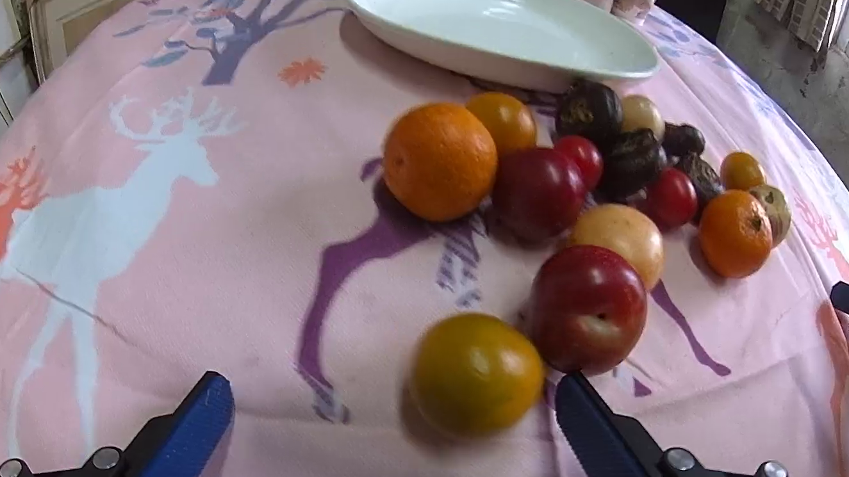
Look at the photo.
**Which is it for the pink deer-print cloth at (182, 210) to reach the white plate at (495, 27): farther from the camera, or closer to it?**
Farther

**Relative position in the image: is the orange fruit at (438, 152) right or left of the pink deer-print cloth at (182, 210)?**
Right

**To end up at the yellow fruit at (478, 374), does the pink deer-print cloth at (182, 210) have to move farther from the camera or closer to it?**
Closer

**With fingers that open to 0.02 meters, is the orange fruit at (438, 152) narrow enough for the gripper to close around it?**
Nope

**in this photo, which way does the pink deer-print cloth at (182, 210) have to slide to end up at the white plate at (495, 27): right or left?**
Right

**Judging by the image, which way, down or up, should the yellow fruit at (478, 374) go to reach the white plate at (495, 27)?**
Up

